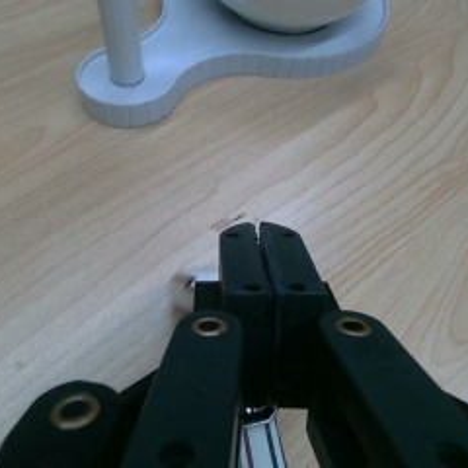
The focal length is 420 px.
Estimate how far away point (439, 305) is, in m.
0.194
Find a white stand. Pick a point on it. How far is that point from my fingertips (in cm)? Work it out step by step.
Where the fingertips would meet: at (251, 257), depth ≈ 11.2 cm
White stand: at (203, 45), depth ≈ 26.4 cm
Forward = object depth - fingertip depth = 26.4 - 11.2 = 15.2 cm
Right of the fingertips ≈ -1.7 cm
Down from the fingertips ≈ -12.6 cm
Total distance = √(forward² + right² + down²) = √(15.2² + (-1.7)² + (-12.6)²) = 19.8 cm
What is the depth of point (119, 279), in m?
0.189
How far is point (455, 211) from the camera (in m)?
0.225
